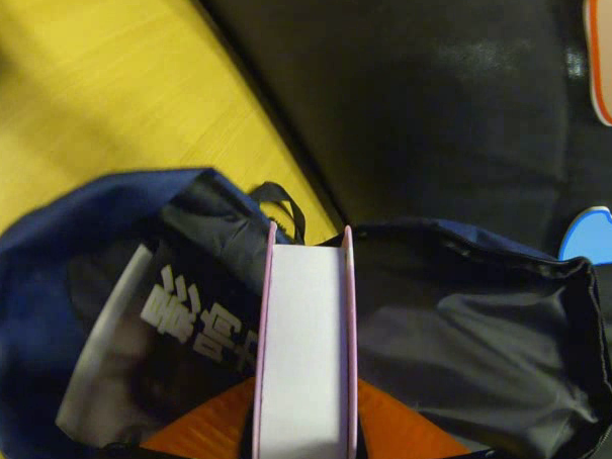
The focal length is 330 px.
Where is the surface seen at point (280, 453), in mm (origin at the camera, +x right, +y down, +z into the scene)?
(-9, 84, 83)

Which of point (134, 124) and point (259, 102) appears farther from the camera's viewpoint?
point (259, 102)

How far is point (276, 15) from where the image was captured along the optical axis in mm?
218

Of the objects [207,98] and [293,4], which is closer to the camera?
[293,4]

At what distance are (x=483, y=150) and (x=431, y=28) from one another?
0.13 metres

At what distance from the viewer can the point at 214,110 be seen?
0.28 meters

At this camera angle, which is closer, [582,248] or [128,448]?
[128,448]

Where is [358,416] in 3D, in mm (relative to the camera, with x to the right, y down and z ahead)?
(19, 75, 97)

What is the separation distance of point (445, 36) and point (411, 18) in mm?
28

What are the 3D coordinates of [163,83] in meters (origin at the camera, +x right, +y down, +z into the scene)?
(-0.118, -0.140, 0.226)

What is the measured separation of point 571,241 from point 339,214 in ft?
1.04

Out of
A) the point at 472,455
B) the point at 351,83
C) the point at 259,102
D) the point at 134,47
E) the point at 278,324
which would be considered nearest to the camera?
the point at 472,455

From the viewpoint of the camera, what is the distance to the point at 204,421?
9.0cm

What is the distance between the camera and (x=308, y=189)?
15.96 inches

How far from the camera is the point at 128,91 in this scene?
201 millimetres

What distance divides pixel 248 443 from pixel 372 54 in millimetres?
281

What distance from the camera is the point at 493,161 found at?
248mm

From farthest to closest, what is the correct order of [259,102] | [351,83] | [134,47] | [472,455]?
[259,102], [351,83], [134,47], [472,455]

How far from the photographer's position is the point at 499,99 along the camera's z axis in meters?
0.20

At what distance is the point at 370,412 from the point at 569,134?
25.7 cm

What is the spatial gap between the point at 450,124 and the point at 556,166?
0.10 meters

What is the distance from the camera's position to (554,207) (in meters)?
0.25

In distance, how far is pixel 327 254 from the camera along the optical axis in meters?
0.14
